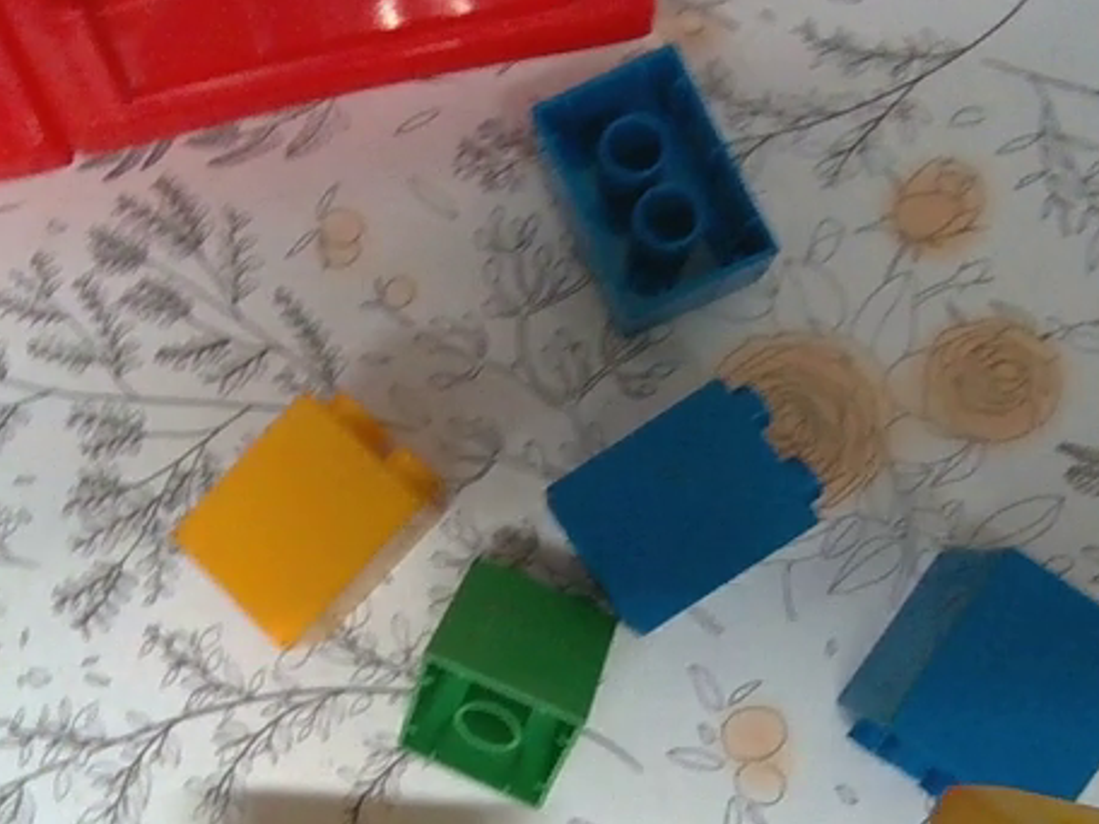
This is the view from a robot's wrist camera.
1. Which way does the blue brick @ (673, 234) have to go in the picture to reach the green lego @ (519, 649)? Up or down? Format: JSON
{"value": "down"}
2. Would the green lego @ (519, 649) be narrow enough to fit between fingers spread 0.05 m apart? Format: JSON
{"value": true}
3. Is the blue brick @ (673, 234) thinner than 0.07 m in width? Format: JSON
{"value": true}
